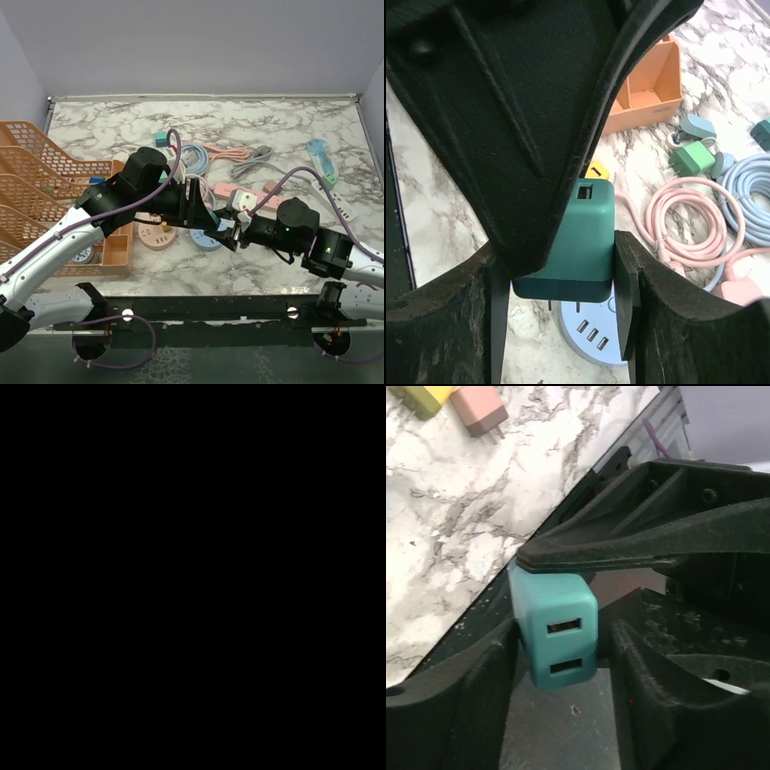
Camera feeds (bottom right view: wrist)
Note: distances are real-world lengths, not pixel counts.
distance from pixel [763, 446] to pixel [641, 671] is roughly 713 mm
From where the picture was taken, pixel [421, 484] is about 335 mm away.
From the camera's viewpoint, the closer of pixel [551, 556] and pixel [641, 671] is pixel [641, 671].
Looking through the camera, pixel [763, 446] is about 654 mm away.
